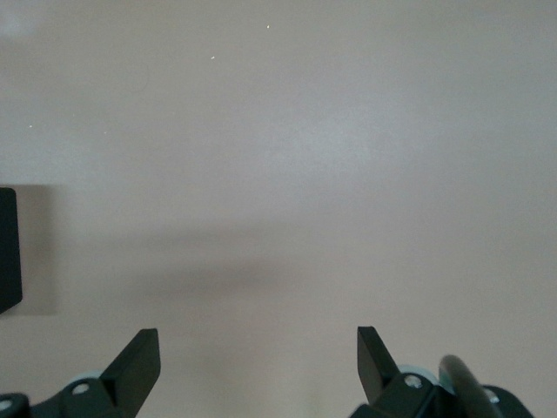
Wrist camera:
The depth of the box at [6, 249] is 23.7 in.
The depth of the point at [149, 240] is 25.1 in.
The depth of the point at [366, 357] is 5.3 in.
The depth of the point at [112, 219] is 25.0 in.
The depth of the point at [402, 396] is 3.8 in.
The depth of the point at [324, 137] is 24.3 in.
